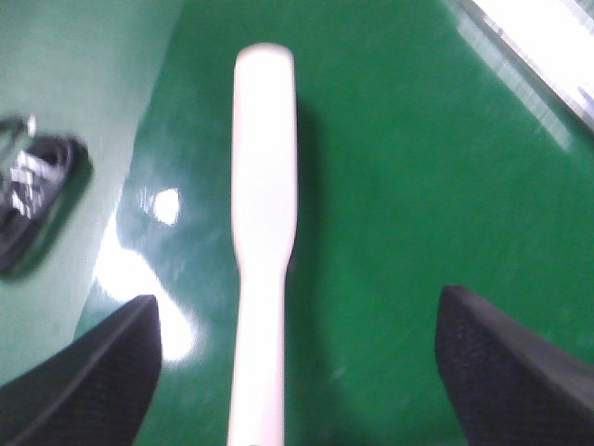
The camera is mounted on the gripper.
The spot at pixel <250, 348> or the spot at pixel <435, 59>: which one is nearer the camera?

spot at pixel <250, 348>

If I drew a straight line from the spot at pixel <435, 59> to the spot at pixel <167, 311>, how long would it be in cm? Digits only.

27

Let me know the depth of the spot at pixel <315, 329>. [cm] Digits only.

29

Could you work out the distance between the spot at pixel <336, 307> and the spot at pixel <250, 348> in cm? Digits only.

9

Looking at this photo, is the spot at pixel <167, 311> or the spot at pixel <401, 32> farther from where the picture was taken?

spot at pixel <401, 32>

